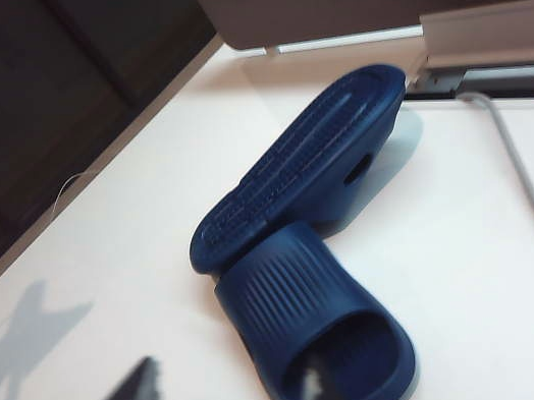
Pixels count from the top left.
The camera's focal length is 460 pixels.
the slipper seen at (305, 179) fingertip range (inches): 12.8
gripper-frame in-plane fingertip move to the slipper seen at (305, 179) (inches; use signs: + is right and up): 1.1, -5.2
